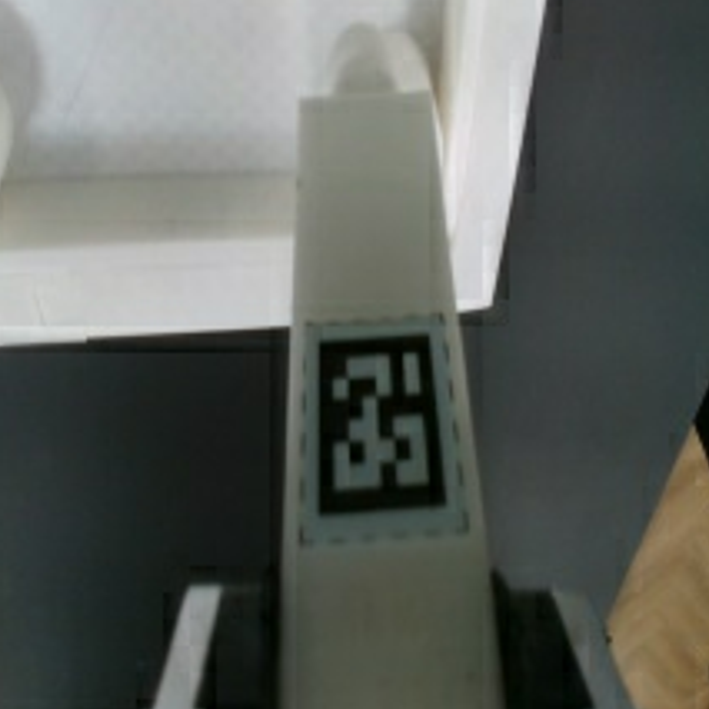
Seen from the camera, which is farther off, the surface at (504,357) or the surface at (104,324)?
surface at (504,357)

Seen from the camera, which is farther off, the surface at (331,14) or the surface at (610,461)?
surface at (610,461)

Seen from the camera, which is farther off, the surface at (161,434) or the surface at (241,134)?
surface at (161,434)

depth of the surface at (580,337)
I need it in mm. Just the number.
285

